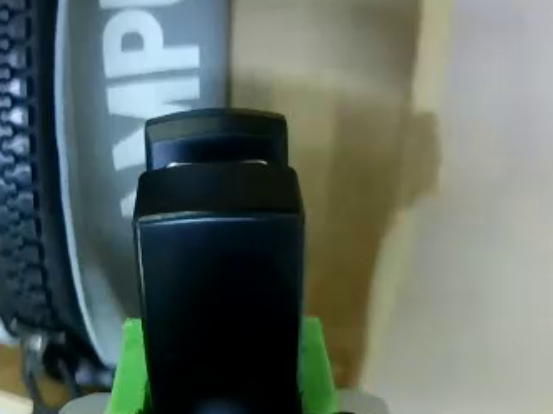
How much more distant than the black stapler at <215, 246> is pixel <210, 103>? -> 12.5cm.
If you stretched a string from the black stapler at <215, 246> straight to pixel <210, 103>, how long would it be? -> 13.4cm.
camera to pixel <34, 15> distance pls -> 14.8cm.
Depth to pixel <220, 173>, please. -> 11.4cm.
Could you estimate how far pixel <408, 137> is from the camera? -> 23.0cm.
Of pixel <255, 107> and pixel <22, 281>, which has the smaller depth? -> Pixel <22, 281>.
